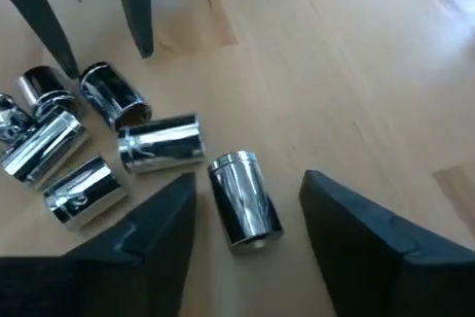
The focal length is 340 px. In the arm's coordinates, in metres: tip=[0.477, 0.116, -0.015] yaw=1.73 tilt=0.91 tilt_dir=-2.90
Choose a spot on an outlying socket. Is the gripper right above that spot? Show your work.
Outlying socket: pixel (245, 200)
Going straight down, the gripper lands at: (261, 185)
Gap right in the image ≈ -0.006 m
Gap up in the image ≈ -0.009 m
Image right, in the arm's axes = (cos(yaw), sin(yaw)) = (cos(1.73), sin(1.73)) = (-0.159, 0.987)
Image up, in the arm's axes = (-sin(yaw), cos(yaw)) = (-0.987, -0.159)
Move = gap right * image right + gap up * image up = -0.006 * (-0.159, 0.987) + (-0.009) * (-0.987, -0.159) = (0.010, -0.004) m
Goal = tip + move = (0.477, 0.116) + (0.010, -0.004) = (0.487, 0.112) m
Length of the move = sqrt(0.010^2 + (-0.004)^2) = 0.011 m
Lined up (within 0.02 m)? 0.011 < 0.02, so yes
